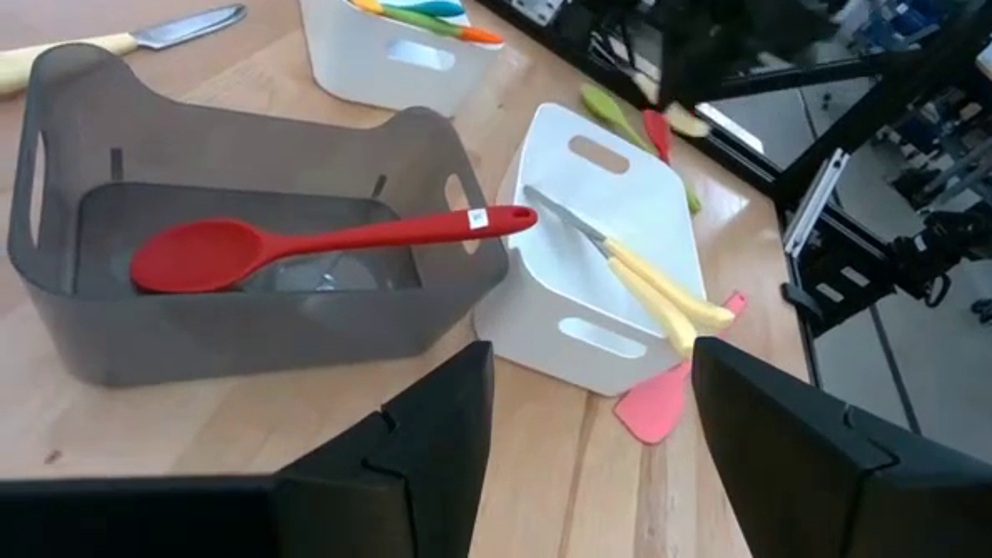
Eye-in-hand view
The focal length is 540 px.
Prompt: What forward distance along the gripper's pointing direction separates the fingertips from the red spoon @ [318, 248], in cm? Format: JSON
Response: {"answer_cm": 16.3}

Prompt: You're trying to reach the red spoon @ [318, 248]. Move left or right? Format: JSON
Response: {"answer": "left"}

